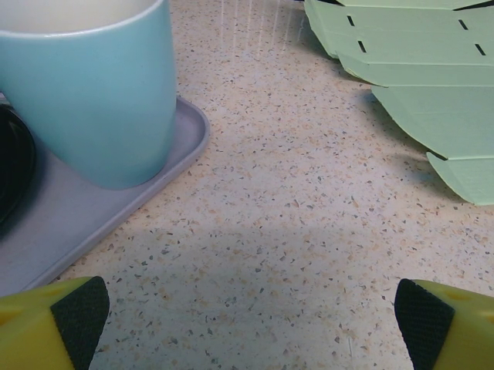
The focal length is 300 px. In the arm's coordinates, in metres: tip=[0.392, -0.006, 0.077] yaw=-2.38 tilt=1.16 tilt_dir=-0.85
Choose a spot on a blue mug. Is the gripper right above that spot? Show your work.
Blue mug: at (93, 92)
Where the gripper would land: (237, 341)
Offset right in the picture ≈ -0.067 m
Offset up in the picture ≈ 0.072 m
Picture right, in the arm's axes = (cos(yaw), sin(yaw)) = (cos(-2.38), sin(-2.38)) = (-0.724, -0.690)
Picture up, in the arm's axes = (-sin(yaw), cos(yaw)) = (0.690, -0.724)
Move = offset right × picture right + offset up × picture up = -0.067 × (-0.724, -0.690) + 0.072 × (0.690, -0.724) = (0.098, -0.006) m
Goal = tip + move = (0.392, -0.006) + (0.098, -0.006) = (0.490, -0.012) m
Distance to move = √(0.098² + (-0.006)²) = 0.098 m
Lined up (within 0.02 m)? 0.098 ≥ 0.02, so no
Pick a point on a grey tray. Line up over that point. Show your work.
Grey tray: at (101, 223)
Where the gripper would land: (237, 341)
Offset right in the picture ≈ -0.081 m
Offset up in the picture ≈ 0.057 m
Picture right, in the arm's axes = (cos(yaw), sin(yaw)) = (cos(-2.38), sin(-2.38)) = (-0.724, -0.690)
Picture up, in the arm's axes = (-sin(yaw), cos(yaw)) = (0.690, -0.724)
Move = offset right × picture right + offset up × picture up = -0.081 × (-0.724, -0.690) + 0.057 × (0.690, -0.724) = (0.098, 0.015) m
Goal = tip + move = (0.392, -0.006) + (0.098, 0.015) = (0.490, 0.009) m
Distance to move = √(0.098² + 0.015²) = 0.099 m
Lined up before moving (within 0.02 m)? 0.099 ≥ 0.02, so no
